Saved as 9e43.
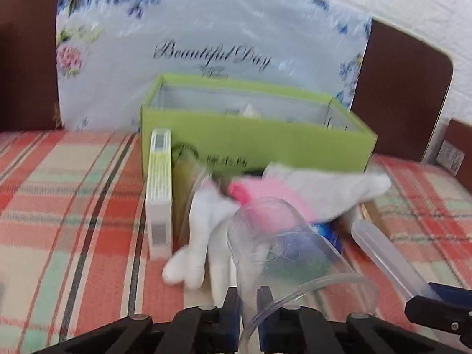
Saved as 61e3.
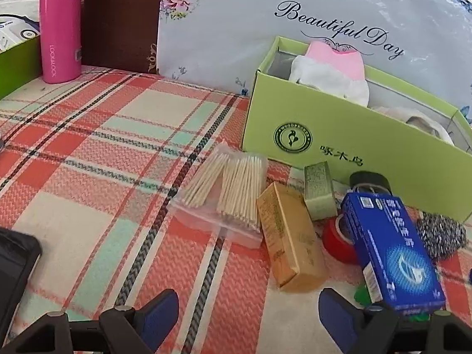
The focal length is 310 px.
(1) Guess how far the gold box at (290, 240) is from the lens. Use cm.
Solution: Approximately 20.9cm.
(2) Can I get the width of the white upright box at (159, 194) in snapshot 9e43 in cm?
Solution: My estimate is 2.1cm.
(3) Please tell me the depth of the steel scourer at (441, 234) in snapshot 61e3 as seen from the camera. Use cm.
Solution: The steel scourer at (441, 234) in snapshot 61e3 sits about 24.5cm away.
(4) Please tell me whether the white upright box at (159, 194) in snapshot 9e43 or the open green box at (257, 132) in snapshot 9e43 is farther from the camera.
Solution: It's the open green box.
